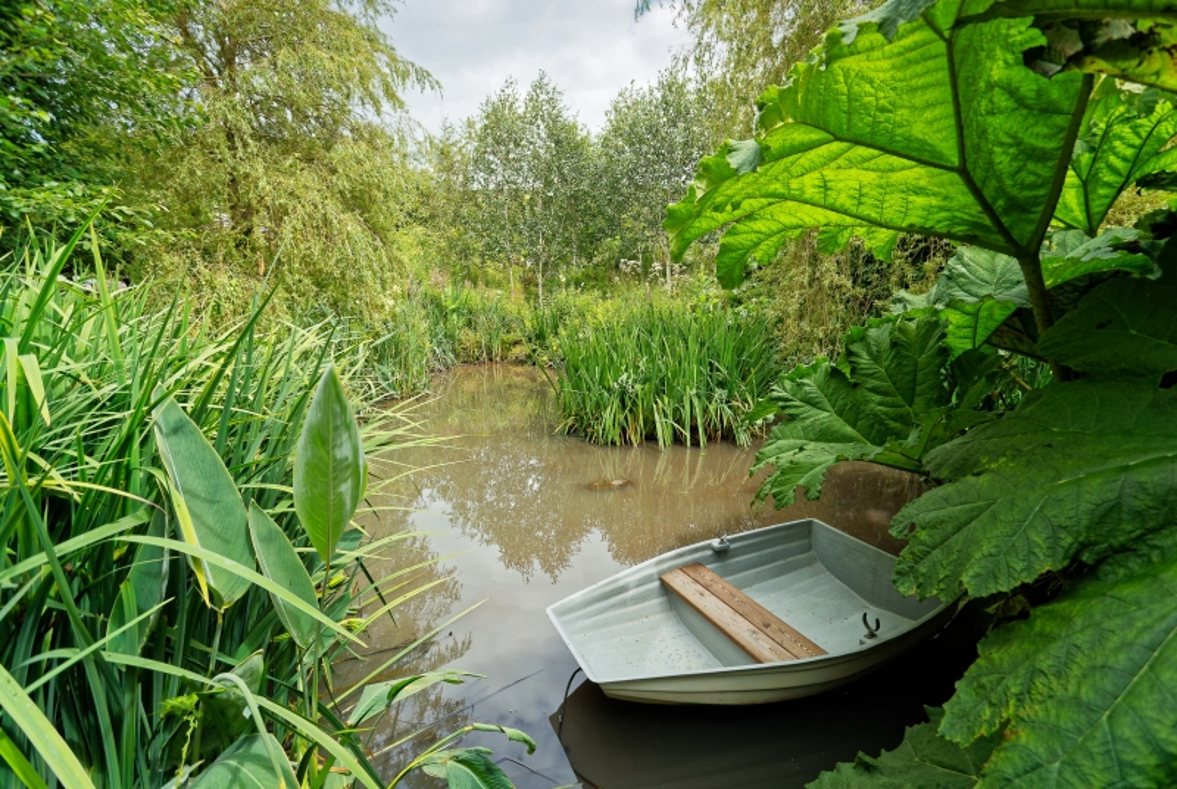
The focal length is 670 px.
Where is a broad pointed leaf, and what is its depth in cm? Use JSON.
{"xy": [203, 502], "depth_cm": 141.7}
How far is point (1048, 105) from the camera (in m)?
1.454
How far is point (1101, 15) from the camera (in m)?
1.144
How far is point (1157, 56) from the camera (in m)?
1.138
